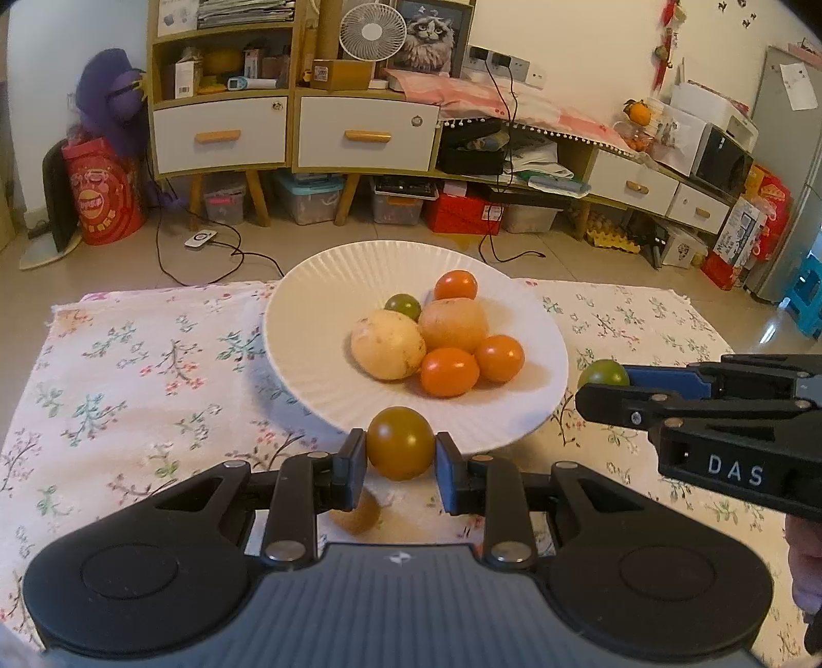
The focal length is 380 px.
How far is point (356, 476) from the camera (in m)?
0.115
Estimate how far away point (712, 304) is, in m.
1.222
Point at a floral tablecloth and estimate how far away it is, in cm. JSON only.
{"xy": [129, 370], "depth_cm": 23.1}
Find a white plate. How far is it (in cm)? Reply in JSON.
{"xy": [309, 309], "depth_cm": 26.7}
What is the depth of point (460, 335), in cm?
25.5
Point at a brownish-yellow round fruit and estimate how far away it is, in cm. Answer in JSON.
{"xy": [399, 442], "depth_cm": 14.1}
